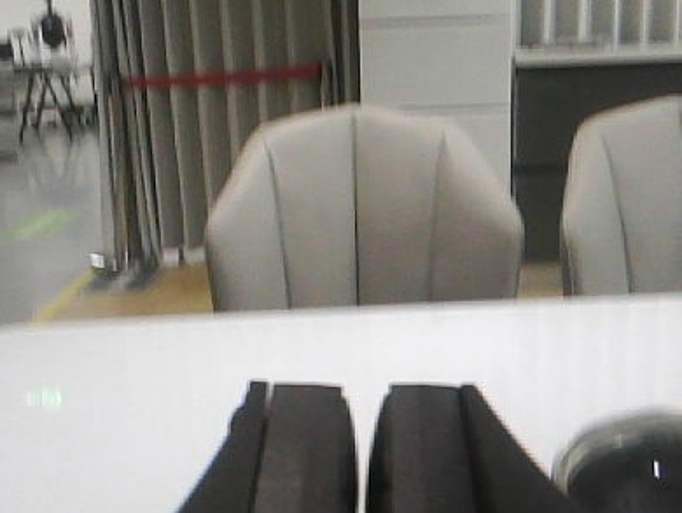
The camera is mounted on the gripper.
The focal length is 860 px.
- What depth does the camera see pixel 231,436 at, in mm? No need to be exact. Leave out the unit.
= 97
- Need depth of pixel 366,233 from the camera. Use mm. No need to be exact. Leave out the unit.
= 1367
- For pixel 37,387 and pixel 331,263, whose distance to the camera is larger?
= pixel 331,263
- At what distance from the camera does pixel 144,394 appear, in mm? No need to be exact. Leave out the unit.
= 711
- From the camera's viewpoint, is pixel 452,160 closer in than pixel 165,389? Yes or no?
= No
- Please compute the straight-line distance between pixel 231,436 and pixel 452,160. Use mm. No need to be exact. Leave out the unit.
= 1250
